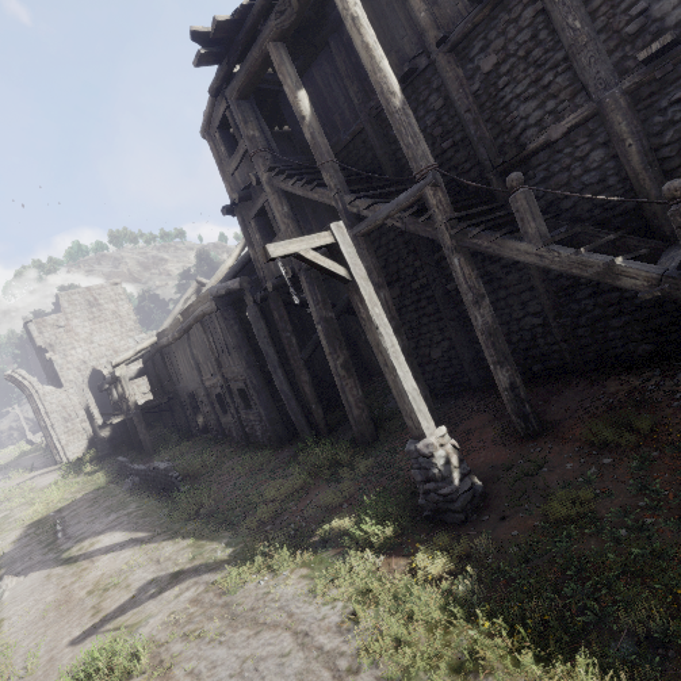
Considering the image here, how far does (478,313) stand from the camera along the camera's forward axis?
7778mm

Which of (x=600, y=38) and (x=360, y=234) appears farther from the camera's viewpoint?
(x=360, y=234)

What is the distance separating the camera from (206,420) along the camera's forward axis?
20623mm

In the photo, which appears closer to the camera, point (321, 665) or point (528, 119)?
point (321, 665)

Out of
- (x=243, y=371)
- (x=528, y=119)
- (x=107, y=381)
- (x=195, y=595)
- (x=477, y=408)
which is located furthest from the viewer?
(x=107, y=381)

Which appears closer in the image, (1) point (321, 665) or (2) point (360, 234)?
(1) point (321, 665)

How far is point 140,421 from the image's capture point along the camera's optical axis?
22126 millimetres

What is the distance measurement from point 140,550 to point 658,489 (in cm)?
1057

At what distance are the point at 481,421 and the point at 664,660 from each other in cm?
616

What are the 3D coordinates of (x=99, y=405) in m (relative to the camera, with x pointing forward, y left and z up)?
(36.52, 19.23, -5.08)

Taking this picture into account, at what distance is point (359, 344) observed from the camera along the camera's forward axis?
1777cm

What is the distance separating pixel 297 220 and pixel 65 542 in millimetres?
11852

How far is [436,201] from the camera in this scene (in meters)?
7.70

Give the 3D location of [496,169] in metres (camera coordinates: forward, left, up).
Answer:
(8.80, -3.32, 3.63)

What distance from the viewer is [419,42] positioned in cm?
927

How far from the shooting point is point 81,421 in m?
30.8

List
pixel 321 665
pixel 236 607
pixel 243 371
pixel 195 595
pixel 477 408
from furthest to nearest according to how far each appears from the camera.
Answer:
pixel 243 371 > pixel 477 408 > pixel 195 595 > pixel 236 607 > pixel 321 665

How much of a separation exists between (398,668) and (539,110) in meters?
8.98

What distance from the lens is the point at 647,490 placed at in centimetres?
516

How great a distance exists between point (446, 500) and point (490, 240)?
420cm

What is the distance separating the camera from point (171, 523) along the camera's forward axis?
11692mm

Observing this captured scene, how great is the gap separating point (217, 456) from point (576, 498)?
46.0 feet

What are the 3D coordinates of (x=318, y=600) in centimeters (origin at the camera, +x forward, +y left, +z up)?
(595, 26, -340)
